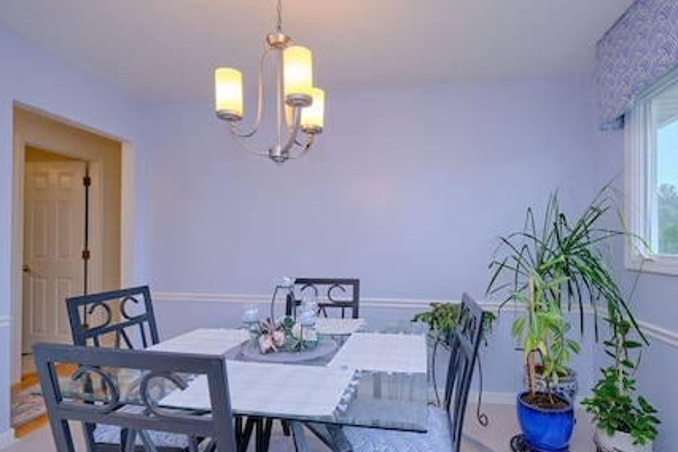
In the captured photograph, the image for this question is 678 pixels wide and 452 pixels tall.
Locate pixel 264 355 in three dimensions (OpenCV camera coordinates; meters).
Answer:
(-0.28, 0.51, 1.45)

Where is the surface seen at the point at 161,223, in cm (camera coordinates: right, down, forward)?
(-152, -1, 340)

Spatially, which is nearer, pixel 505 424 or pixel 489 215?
pixel 505 424

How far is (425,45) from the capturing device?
93.0 inches

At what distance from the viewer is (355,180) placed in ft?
9.90

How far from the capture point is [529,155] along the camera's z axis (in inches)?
107

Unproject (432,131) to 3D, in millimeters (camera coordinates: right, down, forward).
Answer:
(733, -716, 2904)

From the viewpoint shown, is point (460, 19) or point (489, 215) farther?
point (489, 215)

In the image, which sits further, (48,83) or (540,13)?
(48,83)

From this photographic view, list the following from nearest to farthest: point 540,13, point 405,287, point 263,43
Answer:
point 540,13
point 263,43
point 405,287

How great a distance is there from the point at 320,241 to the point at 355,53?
1384 millimetres

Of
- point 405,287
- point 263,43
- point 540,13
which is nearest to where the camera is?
point 540,13

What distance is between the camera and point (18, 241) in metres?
3.26

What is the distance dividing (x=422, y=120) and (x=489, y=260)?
1.19m

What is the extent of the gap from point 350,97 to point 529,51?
1288 mm

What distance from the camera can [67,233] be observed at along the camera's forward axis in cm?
392

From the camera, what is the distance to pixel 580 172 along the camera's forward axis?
264cm

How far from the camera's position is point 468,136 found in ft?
9.31

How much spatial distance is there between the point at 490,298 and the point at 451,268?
1.21ft

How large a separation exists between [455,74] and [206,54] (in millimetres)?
1709

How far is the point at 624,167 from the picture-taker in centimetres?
223

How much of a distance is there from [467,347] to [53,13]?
268cm

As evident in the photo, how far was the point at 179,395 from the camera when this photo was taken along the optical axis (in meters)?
1.16
